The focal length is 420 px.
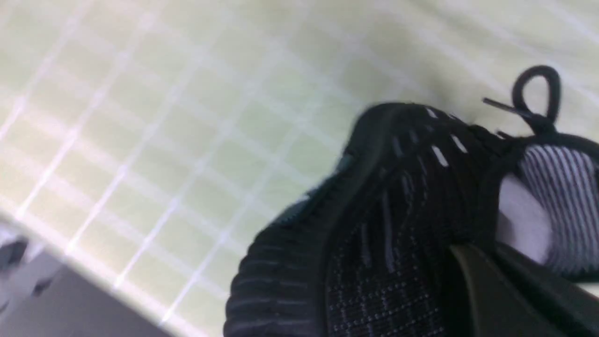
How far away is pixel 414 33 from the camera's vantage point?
326mm

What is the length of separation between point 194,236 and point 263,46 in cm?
15.8

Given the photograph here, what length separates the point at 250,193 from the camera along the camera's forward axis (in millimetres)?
332

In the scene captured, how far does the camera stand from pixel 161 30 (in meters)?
0.327

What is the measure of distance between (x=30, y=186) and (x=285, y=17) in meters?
0.236

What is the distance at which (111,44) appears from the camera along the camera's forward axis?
1.068 ft

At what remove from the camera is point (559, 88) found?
326mm

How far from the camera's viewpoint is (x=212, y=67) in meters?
0.329

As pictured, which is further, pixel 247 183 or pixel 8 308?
pixel 8 308

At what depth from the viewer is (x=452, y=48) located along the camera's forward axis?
0.326m

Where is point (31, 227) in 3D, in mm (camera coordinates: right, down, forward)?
(-207, 43, 328)

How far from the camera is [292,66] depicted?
329 mm

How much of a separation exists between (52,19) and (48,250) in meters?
0.176

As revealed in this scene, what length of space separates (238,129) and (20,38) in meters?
0.179

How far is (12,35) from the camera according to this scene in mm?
323

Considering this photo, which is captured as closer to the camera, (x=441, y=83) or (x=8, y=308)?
(x=441, y=83)

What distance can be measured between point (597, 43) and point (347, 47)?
0.632 feet

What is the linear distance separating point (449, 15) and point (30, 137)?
0.334 m

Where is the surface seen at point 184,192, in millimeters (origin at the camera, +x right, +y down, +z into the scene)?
(-91, 17, 332)

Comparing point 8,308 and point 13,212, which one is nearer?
point 13,212

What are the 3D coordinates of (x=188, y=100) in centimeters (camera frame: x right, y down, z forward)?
(-8.7, -5.5, 33.0)
